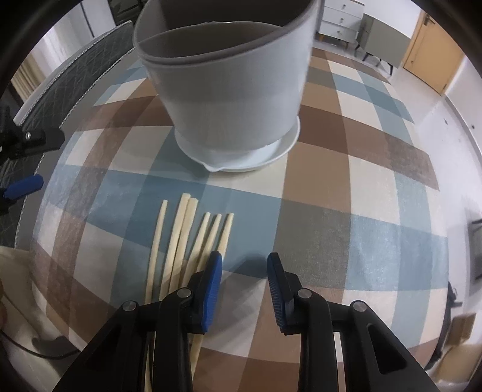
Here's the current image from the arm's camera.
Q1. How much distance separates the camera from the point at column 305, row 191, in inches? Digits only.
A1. 5.9

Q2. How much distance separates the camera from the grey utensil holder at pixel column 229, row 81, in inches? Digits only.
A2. 2.8

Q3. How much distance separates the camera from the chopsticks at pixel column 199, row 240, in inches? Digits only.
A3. 5.3

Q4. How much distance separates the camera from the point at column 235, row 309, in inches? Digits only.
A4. 4.7

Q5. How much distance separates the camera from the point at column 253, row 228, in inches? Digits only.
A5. 5.5

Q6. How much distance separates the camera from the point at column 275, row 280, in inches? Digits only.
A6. 3.4

